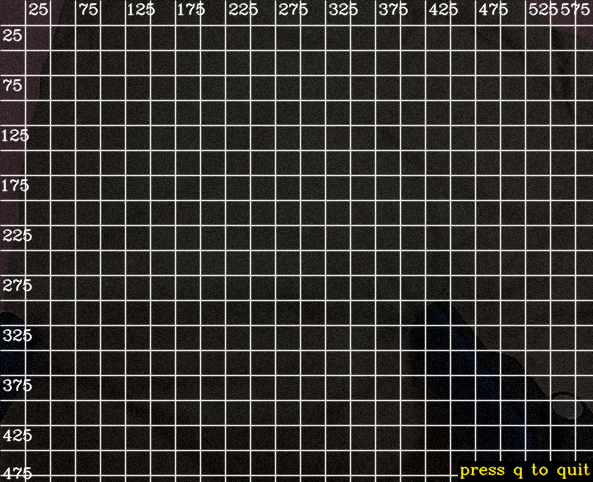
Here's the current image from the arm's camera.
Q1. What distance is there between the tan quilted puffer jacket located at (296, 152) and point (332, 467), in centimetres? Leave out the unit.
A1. 7.6

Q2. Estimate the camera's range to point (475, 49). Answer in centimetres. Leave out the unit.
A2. 15.6

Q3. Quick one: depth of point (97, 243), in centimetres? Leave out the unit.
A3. 10.6

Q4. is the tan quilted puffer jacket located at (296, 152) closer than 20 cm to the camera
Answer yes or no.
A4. Yes.

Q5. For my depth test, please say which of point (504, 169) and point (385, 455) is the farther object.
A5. point (504, 169)

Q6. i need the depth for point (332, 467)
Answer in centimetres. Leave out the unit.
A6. 10.0

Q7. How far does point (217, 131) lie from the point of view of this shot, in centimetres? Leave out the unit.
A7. 11.3

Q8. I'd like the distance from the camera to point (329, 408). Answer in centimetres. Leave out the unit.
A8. 10.1

